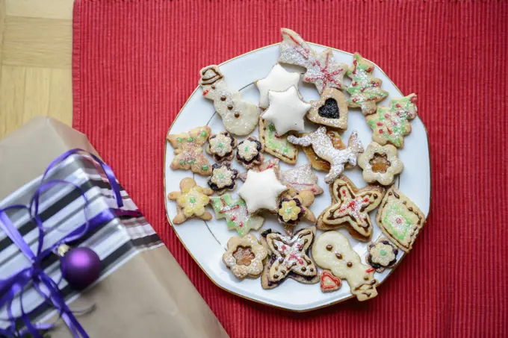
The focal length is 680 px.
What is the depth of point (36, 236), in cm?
59.1
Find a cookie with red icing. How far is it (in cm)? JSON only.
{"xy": [351, 208], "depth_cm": 65.4}
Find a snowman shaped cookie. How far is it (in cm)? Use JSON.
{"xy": [228, 102], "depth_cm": 66.5}
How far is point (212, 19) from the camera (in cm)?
70.3
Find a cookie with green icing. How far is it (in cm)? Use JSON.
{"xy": [400, 218], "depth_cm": 65.6}
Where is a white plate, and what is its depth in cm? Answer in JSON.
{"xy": [218, 231], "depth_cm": 67.1}
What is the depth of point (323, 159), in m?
0.663
